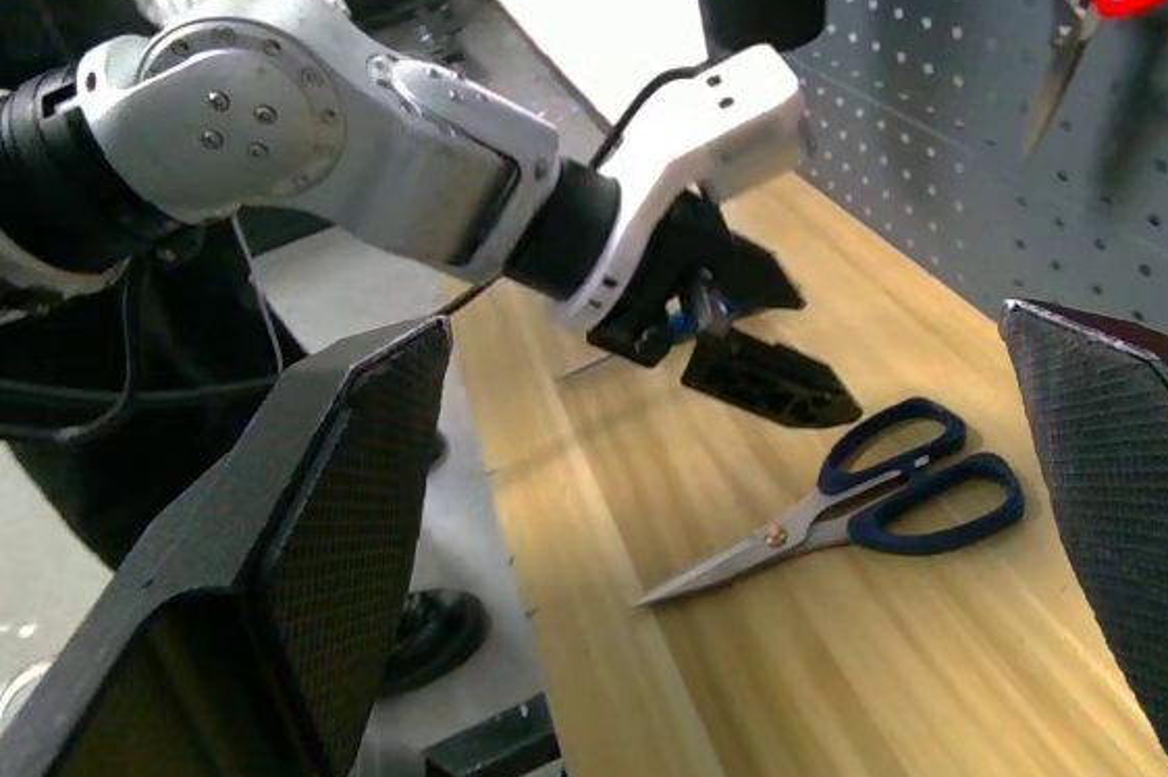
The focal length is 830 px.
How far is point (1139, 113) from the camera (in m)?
0.30
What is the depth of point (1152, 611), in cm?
7.4
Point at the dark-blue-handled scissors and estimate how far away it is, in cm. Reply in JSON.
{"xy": [911, 483], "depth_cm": 37.3}
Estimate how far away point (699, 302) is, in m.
0.29
